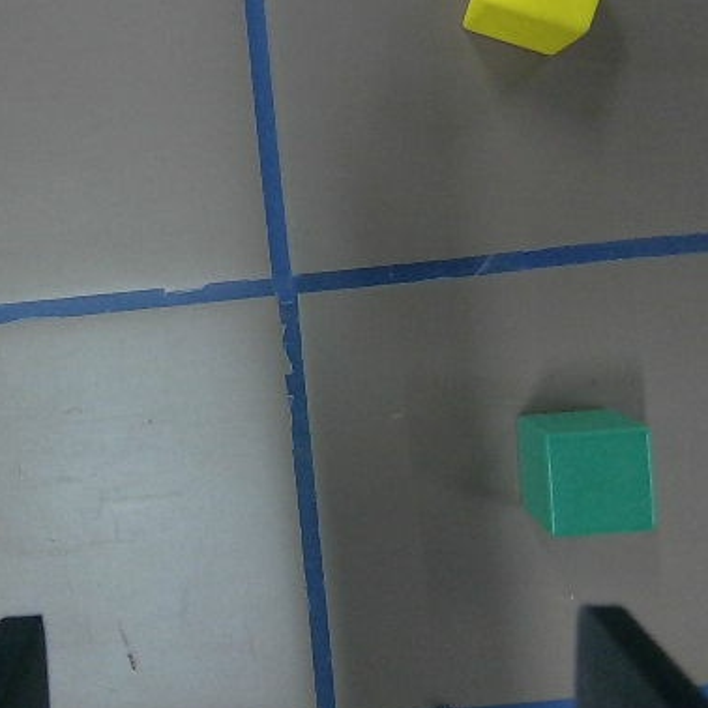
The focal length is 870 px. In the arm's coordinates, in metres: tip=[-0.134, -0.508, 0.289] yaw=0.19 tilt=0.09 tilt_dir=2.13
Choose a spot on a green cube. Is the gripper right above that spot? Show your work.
Green cube: pixel (583, 459)
Spot straight below the gripper: (284, 409)
Offset right in the picture ≈ 0.138 m
Offset up in the picture ≈ -0.019 m
Picture right, in the arm's axes = (cos(yaw), sin(yaw)) = (cos(0.19), sin(0.19)) = (0.982, 0.189)
Picture up, in the arm's axes = (-sin(yaw), cos(yaw)) = (-0.189, 0.982)
Move = offset right × picture right + offset up × picture up = 0.138 × (0.982, 0.189) + (-0.019) × (-0.189, 0.982) = (0.139, 0.007) m
New position = tip + move = (-0.134, -0.508) + (0.139, 0.007) = (0.005, -0.501) m
Length of the move = √(0.139² + 0.007²) = 0.139 m
Lined up (within 0.02 m)? 0.139 ≥ 0.02, so no
